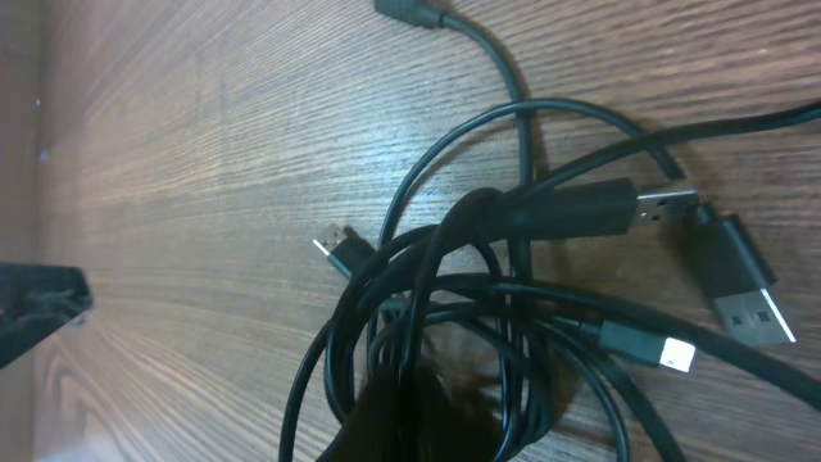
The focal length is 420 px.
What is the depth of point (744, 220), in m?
0.099
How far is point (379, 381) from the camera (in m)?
0.079
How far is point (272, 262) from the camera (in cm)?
22.8
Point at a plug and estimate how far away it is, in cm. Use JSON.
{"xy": [725, 263], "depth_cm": 9.7}
